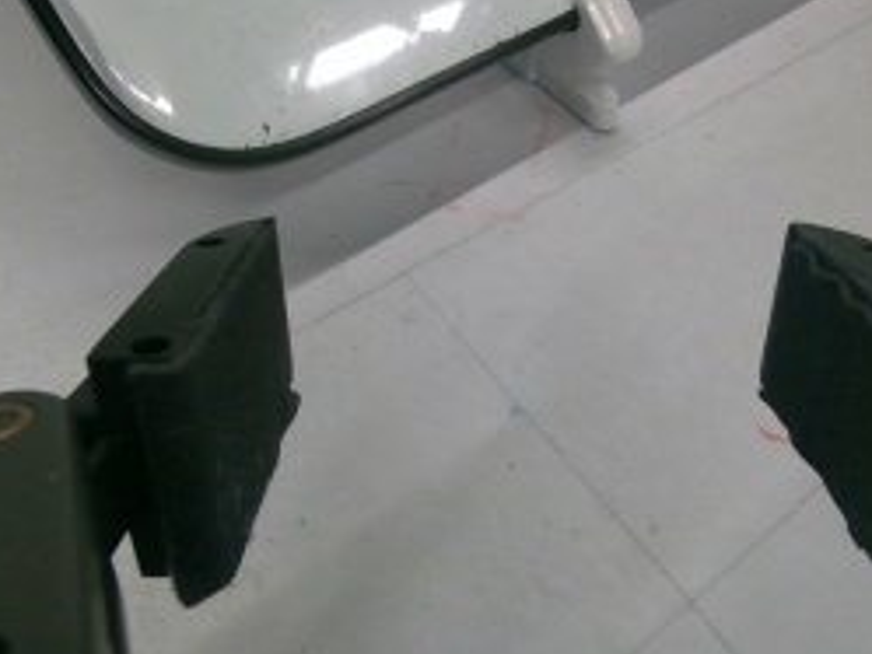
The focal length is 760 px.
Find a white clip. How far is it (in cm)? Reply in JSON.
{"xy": [569, 64], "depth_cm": 19.5}
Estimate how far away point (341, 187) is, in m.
0.189
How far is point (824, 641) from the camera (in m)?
0.137
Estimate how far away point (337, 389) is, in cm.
15.8
